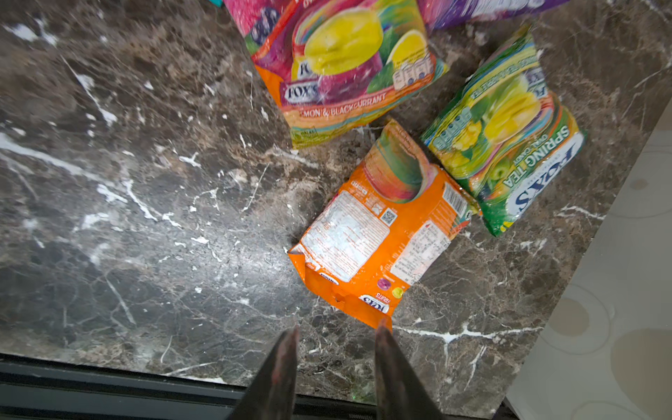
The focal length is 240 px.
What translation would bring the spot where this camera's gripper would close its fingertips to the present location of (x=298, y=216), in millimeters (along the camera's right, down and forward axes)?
(-34, -44, 123)

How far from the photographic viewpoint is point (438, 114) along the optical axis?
0.762 ft

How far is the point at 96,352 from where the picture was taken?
0.199 metres

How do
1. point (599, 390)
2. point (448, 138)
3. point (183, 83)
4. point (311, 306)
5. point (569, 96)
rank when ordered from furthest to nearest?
point (599, 390) > point (569, 96) > point (311, 306) > point (448, 138) > point (183, 83)

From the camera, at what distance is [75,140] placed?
16.4 centimetres

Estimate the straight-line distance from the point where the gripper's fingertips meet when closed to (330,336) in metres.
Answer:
0.180

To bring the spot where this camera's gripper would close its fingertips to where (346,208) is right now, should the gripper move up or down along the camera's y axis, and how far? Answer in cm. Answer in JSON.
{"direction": "up", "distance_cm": 5.1}

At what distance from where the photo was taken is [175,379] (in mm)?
223

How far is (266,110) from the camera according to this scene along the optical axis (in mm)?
191

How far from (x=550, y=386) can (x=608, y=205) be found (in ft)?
0.905

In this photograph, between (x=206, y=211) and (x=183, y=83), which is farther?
(x=206, y=211)

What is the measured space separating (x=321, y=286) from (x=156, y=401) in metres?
0.185

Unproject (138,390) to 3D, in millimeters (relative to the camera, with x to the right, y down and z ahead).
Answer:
(-180, 155, 215)

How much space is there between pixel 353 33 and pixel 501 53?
15.2 centimetres

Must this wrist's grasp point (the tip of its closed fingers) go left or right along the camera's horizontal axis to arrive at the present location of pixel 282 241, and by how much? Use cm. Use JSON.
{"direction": "left", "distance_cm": 4.9}

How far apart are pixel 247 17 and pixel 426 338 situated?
34.9 centimetres

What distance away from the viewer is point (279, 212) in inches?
8.38

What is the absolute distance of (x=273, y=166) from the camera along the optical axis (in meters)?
0.203

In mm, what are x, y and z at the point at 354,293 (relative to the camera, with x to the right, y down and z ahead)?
(19, 76, 226)

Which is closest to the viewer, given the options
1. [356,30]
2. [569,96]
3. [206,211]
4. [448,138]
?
[356,30]

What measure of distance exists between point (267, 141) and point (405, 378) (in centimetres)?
17.9

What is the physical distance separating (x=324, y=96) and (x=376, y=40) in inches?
1.83

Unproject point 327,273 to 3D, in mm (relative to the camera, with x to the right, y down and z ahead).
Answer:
(-7, 55, 215)

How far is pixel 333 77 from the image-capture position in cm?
15.9

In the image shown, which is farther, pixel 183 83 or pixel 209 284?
pixel 209 284

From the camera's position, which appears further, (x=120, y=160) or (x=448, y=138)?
(x=448, y=138)

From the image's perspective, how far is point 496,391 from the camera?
1.164 ft
